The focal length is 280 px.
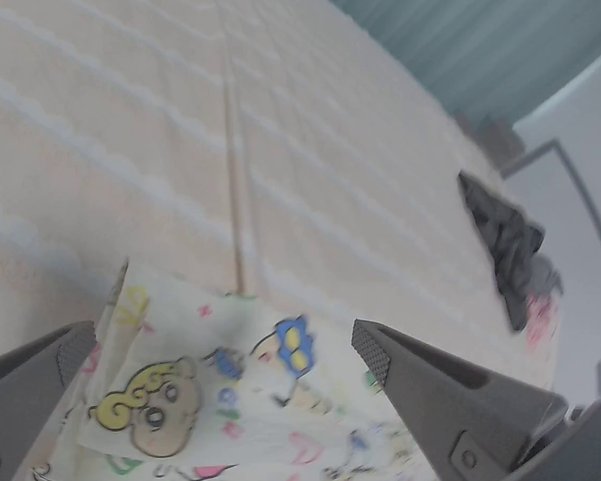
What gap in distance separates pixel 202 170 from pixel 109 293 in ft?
0.388

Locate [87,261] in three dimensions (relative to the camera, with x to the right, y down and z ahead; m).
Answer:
(-0.120, 0.017, 0.129)

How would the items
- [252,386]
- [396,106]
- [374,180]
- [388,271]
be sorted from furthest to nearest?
[396,106]
[374,180]
[388,271]
[252,386]

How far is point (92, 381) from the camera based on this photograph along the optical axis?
107 millimetres

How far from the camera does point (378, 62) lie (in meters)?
0.796

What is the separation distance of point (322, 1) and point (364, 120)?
27.59 inches

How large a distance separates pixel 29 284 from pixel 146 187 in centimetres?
9.9

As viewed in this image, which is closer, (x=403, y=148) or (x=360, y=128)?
(x=360, y=128)

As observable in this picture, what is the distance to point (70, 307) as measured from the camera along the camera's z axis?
0.116m

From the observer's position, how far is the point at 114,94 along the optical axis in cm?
16.9

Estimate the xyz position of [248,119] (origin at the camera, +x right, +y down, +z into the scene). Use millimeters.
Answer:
(-50, -125, 265)

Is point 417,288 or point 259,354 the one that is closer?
point 259,354

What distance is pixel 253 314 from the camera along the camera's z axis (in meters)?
0.174

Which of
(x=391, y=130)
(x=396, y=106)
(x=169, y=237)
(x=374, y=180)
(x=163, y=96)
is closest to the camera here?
(x=169, y=237)

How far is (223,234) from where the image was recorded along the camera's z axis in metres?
0.198

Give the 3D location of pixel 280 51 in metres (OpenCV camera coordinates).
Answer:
(-0.018, -0.298, 0.377)

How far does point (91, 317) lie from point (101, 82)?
0.617ft

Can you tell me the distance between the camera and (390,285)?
0.330m

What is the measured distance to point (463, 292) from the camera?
1.638 ft

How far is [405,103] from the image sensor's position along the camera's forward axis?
2.508 ft

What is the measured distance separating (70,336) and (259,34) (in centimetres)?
46.2

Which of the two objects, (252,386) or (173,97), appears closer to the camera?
(252,386)

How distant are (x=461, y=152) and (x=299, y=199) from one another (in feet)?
3.427
